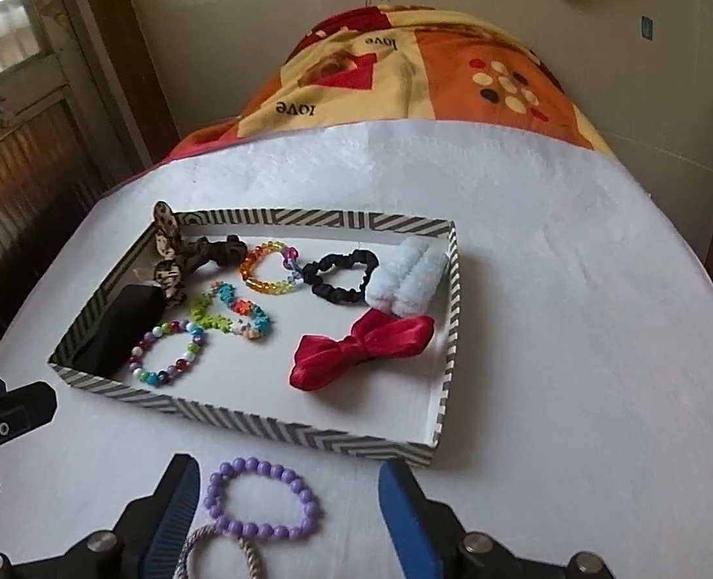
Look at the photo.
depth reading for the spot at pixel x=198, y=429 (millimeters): 259
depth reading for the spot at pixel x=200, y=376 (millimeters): 295
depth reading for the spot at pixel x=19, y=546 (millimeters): 176
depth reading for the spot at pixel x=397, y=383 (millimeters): 283
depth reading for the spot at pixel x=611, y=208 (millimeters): 412
